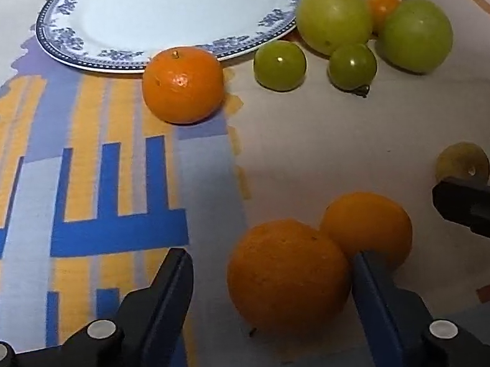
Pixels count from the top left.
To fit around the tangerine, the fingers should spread 4 centimetres.
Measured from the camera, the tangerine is 17 centimetres away.
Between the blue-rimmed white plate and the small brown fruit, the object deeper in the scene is the blue-rimmed white plate.
